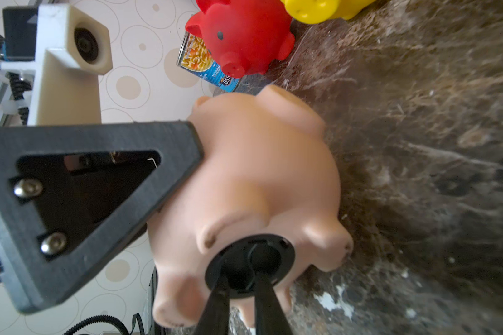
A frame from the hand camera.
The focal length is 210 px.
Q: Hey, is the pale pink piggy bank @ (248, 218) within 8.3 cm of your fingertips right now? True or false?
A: True
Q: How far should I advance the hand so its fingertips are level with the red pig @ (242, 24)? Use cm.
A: 18.0 cm
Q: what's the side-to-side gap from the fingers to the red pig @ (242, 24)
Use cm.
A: 0.2 cm to the left
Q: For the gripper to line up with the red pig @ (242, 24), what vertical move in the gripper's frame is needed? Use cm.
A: 11.1 cm up
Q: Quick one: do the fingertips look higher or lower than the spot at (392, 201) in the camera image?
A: Lower
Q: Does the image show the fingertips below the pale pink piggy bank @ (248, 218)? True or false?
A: True
